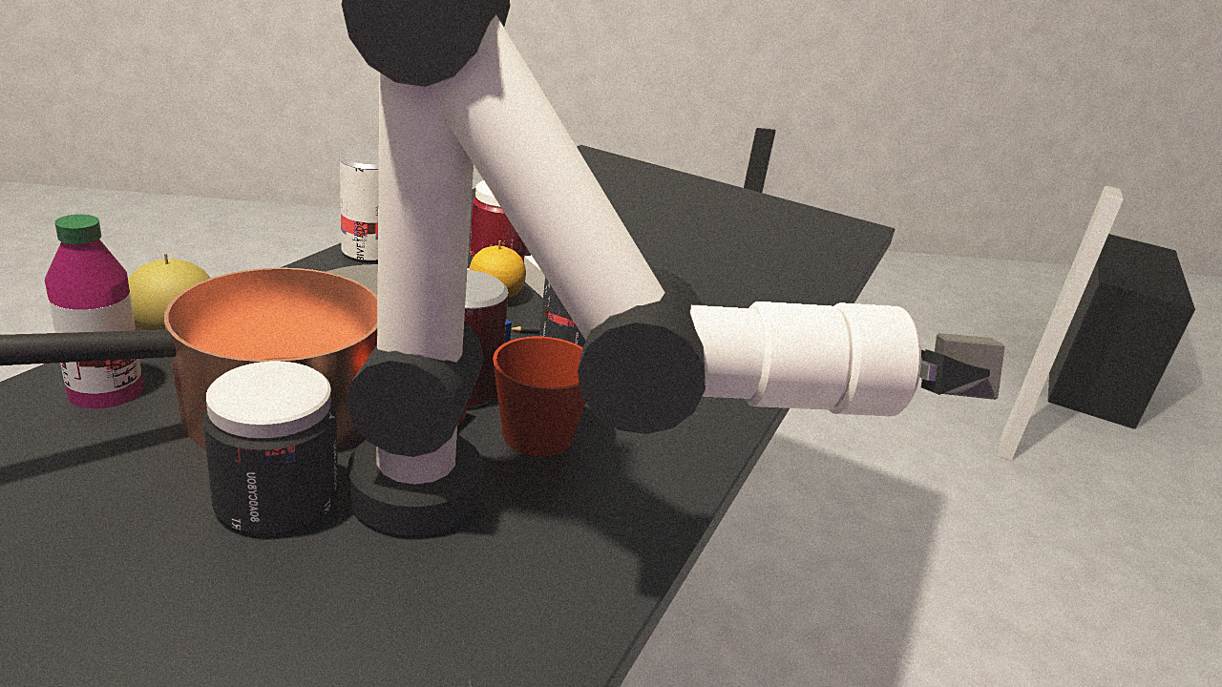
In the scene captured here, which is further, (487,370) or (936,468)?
(936,468)

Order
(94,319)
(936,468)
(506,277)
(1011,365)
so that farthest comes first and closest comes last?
(1011,365), (936,468), (506,277), (94,319)

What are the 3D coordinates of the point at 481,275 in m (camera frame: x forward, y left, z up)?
(0.799, 0.119, 0.063)

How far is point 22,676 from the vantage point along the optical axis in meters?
0.50

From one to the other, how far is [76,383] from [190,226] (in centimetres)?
275.7

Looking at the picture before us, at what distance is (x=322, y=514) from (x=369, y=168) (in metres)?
0.48

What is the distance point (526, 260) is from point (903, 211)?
3.19 m

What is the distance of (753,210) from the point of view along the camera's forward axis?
1.42 meters

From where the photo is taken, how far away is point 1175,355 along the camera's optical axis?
131.32 inches

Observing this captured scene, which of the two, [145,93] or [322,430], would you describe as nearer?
[322,430]

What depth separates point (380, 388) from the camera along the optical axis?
23.24 inches

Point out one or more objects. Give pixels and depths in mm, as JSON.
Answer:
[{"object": "can", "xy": [359, 204], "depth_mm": 1011}, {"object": "pot", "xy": [236, 329], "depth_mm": 793}]

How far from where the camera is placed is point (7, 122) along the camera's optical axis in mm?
3240

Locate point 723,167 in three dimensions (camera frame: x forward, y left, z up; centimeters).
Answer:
(366.6, -47.3, 74.3)

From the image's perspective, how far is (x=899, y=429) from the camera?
2.58 meters

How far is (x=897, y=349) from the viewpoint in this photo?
1.789ft

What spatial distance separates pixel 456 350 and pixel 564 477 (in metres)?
0.18

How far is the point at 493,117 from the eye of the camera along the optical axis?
49.9 centimetres
